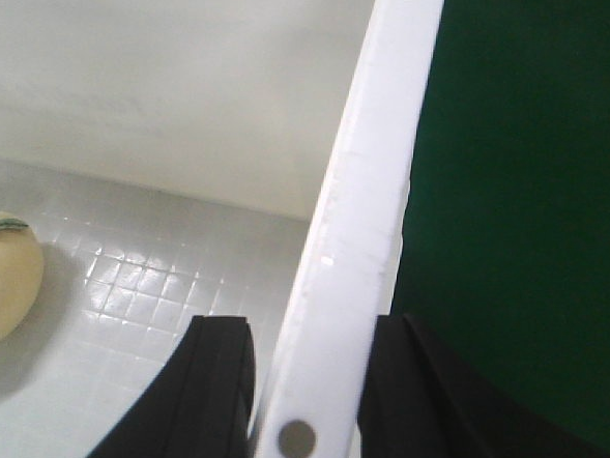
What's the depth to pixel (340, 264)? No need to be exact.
Roughly 10 centimetres
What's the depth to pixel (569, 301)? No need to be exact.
Roughly 34 centimetres
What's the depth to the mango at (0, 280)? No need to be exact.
Roughly 30 centimetres
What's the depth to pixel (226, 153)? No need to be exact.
Roughly 29 centimetres
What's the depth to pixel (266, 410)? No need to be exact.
Roughly 9 centimetres
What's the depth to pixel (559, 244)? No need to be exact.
Roughly 36 centimetres
